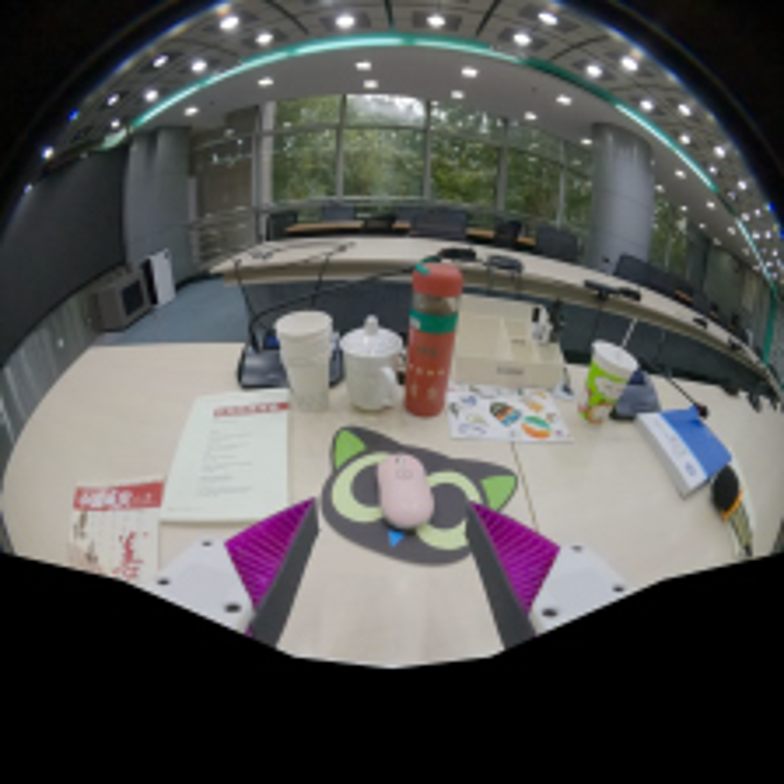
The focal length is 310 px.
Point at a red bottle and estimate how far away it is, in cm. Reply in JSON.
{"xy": [435, 288], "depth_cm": 36.1}
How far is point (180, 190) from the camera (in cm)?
316.6
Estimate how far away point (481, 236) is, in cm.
302.1
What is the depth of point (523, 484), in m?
0.364
